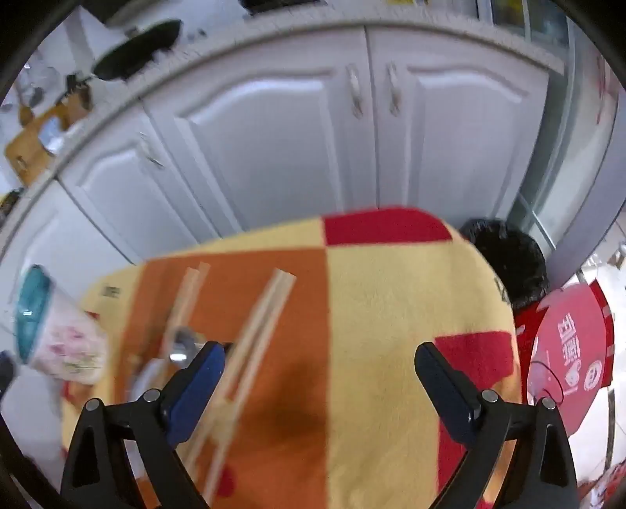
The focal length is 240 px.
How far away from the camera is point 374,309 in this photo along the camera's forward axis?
7.74 inches

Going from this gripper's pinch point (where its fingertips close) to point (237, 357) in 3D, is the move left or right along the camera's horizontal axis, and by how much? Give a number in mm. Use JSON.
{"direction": "left", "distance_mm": 69}

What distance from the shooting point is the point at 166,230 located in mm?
640

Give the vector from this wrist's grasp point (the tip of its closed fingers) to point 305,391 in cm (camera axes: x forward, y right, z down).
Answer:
(4.2, -0.9, 5.1)

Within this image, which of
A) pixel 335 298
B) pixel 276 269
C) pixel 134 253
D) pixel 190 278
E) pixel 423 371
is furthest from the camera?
pixel 134 253

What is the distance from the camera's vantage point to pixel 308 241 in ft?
0.82

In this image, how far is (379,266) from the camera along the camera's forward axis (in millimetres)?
217

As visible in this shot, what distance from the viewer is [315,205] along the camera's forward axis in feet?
1.92

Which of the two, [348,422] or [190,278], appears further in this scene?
[190,278]

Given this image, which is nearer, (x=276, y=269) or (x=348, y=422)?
(x=348, y=422)

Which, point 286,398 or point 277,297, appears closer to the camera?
point 286,398

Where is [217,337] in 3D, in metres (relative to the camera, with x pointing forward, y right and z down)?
(0.212, -0.093, 0.057)

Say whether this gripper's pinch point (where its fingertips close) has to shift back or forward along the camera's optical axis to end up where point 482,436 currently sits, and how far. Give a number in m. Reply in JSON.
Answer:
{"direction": "back", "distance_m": 0.083}

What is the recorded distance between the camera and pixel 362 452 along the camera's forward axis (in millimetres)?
137

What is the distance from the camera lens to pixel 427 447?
127mm

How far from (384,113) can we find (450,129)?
0.15 meters

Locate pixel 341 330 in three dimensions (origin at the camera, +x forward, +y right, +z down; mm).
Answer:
(193, 22, 43)

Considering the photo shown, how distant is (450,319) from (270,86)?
1.486 feet

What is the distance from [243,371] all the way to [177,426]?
0.430 feet

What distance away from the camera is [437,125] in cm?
37.9

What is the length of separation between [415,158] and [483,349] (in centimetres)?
45.0

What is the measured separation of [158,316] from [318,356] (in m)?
0.20

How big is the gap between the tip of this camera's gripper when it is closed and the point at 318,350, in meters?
0.06

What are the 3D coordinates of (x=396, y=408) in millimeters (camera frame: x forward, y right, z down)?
(150, 60, 95)

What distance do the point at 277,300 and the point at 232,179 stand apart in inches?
16.28

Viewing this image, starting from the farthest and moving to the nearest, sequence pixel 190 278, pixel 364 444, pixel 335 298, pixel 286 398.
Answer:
pixel 190 278 → pixel 335 298 → pixel 286 398 → pixel 364 444

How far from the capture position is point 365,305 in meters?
0.20
